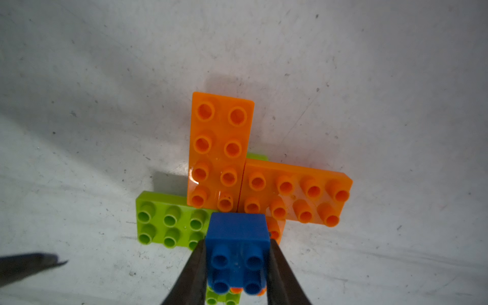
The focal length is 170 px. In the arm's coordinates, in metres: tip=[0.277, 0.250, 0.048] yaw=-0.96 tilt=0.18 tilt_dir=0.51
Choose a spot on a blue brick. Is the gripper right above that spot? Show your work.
Blue brick: pixel (237, 229)
Going straight down, the gripper lands at: (240, 250)
Error right in the picture ≈ -0.002 m
Error up in the picture ≈ 0.016 m
Picture right, in the arm's axes = (cos(yaw), sin(yaw)) = (cos(-0.96), sin(-0.96)) = (0.574, -0.819)
Picture up, in the arm's axes = (-sin(yaw), cos(yaw)) = (0.819, 0.574)
Move = error right × picture right + error up × picture up = -0.002 × (0.574, -0.819) + 0.016 × (0.819, 0.574) = (0.012, 0.011) m
Goal = tip + move = (0.277, 0.250) + (0.012, 0.011) = (0.289, 0.261) m
Length of the move = √(0.012² + 0.011²) = 0.016 m
Lined up (within 0.02 m)? 0.016 < 0.02, so yes
